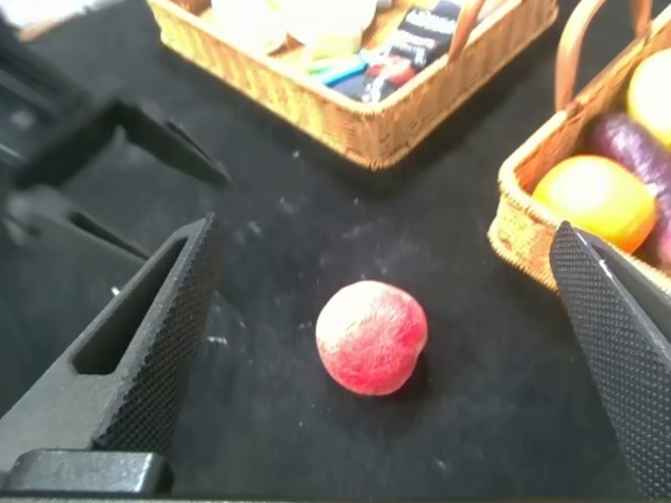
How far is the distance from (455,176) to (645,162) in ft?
0.456

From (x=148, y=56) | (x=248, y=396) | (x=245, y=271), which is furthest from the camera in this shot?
(x=148, y=56)

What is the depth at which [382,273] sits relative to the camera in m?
0.348

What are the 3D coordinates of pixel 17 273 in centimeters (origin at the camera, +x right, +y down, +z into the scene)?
(-28.1, 1.9, 41.0)

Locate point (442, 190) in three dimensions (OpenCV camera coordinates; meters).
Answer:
(0.091, -0.051, 0.383)

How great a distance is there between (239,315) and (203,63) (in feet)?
1.102

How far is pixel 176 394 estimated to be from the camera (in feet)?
0.318

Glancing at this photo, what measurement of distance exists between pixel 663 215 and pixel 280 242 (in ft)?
0.906

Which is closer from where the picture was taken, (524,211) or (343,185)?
(524,211)

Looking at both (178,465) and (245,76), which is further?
(245,76)

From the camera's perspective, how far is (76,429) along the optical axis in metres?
0.071

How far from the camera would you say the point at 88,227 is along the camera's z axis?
223mm

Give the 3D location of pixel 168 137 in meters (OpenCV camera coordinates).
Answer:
(-0.108, -0.074, 0.299)

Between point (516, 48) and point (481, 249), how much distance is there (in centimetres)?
24.6

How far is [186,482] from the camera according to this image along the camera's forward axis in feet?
0.943

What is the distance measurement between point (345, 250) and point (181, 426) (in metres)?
0.174

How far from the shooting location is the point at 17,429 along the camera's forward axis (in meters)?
0.071

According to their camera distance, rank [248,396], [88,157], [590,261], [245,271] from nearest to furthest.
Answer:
[590,261]
[88,157]
[248,396]
[245,271]

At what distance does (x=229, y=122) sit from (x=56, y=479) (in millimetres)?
454

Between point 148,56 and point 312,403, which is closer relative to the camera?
point 312,403

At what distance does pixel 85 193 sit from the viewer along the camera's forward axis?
1.488ft

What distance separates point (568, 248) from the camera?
11.8cm

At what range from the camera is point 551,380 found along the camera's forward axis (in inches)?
11.09
